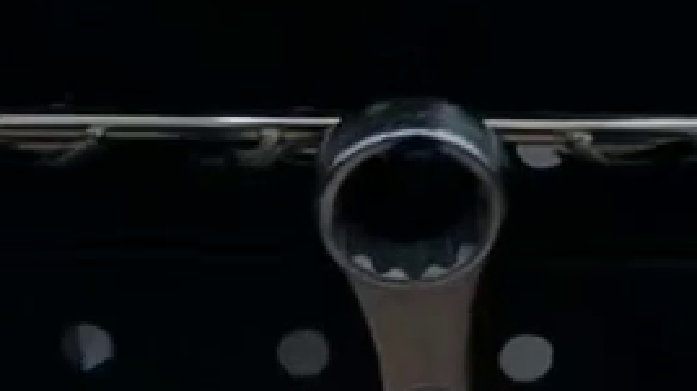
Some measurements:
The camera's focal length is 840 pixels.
**How far is the point at [107, 112] from me, looking through this camera? Roughly is fine.**
11 centimeters.

**What's the depth of the pale hook rail seen at [633, 125] in this frame? Roughly is fine.**
10 centimeters.

**How far is the point at [1, 159] from where the picture was taken? Roughly is fine.**
11 centimeters.

**Distance from camera to the point at [687, 130]: does it exceed 4 centimeters?**
Yes.

